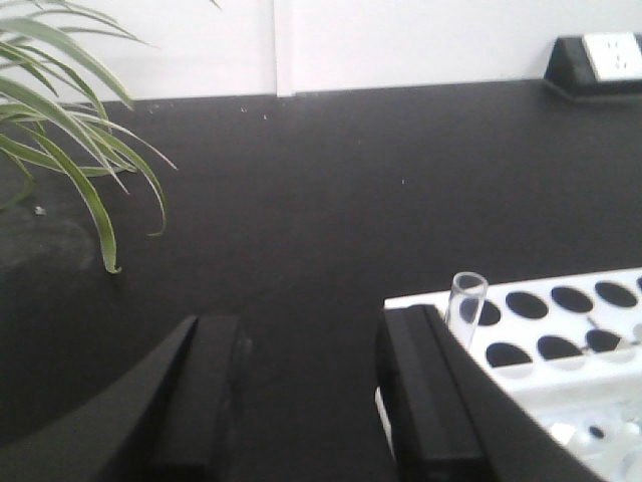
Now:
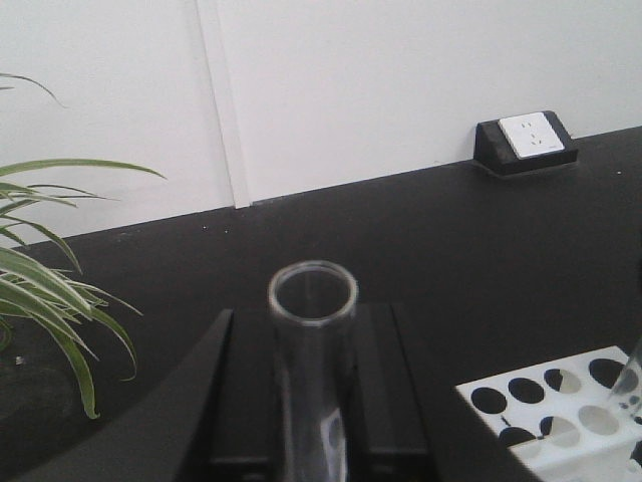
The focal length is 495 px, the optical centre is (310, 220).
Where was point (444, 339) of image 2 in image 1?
[498, 249]
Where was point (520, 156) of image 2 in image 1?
[599, 78]
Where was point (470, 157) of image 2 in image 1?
[541, 74]
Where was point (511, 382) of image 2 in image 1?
[598, 283]
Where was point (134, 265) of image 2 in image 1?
[166, 137]
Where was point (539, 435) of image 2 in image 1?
[628, 341]
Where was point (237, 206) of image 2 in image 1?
[278, 94]
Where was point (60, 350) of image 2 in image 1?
[83, 207]
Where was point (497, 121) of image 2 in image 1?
[580, 36]
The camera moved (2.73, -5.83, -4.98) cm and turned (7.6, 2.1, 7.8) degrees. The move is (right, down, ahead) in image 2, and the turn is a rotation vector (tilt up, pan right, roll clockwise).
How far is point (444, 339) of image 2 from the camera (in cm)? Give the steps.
In image 1: (498, 249)
Lens distortion: small
Without the rotation = (498, 249) rotated by (-7.6, -2.1, -7.8) degrees = (487, 290)
Disparity in y = 290 - 339 = -49 px
Pixels from centre = 290 - 220 = 70 px
Depth = (focal length * move down - pixels from centre * move ahead) / disparity = (495 * (-5.83) - 70 * (-4.98)) / (-49) = (-2885.85 - (-348.6)) / (-49) = -2537.25 / (-49) = 51.8 cm
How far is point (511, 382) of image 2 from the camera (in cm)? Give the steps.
In image 1: (598, 283)
Lens distortion: small
Without the rotation = (598, 283) rotated by (-7.6, -2.1, -7.8) degrees = (590, 310)
Disparity in x = 590 - 511 = 79 px
Pixels from centre = 590 - 310 = 280 px
Depth = (focal length * move right - pixels from centre * move ahead) / disparity = (495 * 2.73 - 280 * (-4.98)) / 79 = (1351.35 - (-1394.4)) / 79 = 2745.75 / 79 = 34.8 cm
